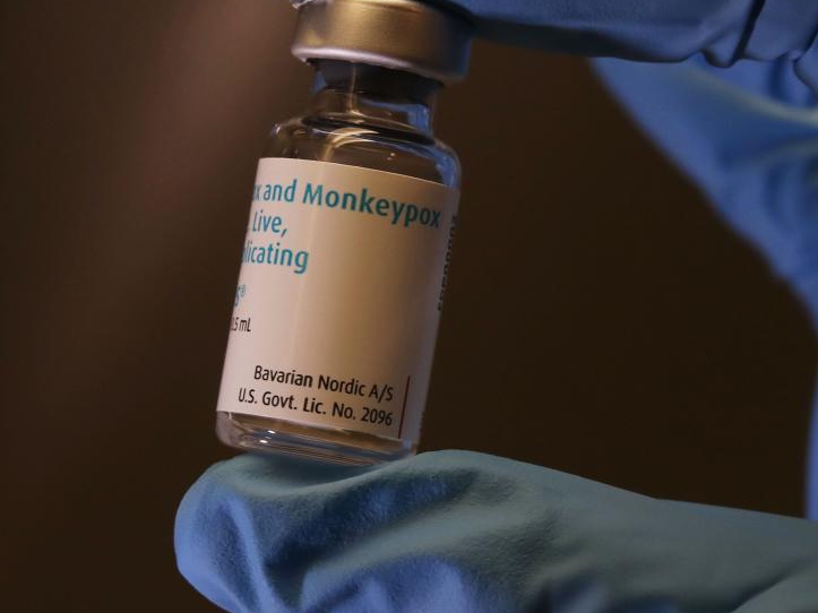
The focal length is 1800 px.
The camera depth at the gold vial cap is 13.6 cm.
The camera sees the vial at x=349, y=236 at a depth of 13.4 cm.
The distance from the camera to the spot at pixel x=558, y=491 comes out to 13.4 cm.
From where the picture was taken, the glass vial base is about 13.7 cm away.
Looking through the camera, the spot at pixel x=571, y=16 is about 14.4 cm away.
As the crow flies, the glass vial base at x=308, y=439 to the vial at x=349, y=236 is 1.6 cm.
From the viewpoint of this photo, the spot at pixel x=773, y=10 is 14.6 cm away.
